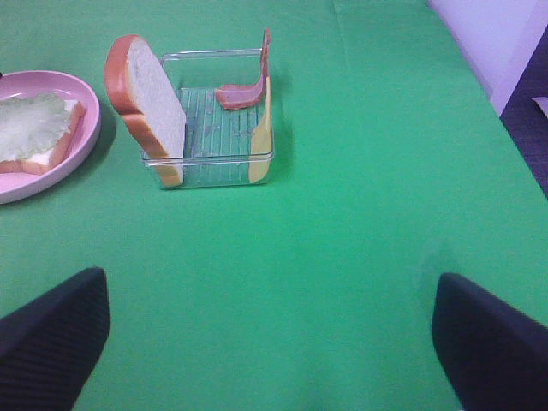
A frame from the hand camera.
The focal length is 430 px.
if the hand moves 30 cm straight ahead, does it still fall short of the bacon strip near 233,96 yes
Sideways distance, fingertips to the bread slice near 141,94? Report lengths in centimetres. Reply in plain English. 11.4 cm to the left, more or less.
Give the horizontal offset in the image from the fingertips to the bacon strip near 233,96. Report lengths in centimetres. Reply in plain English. 4.2 cm to the left.
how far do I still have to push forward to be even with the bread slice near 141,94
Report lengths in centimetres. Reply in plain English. Close to 29.8 cm.
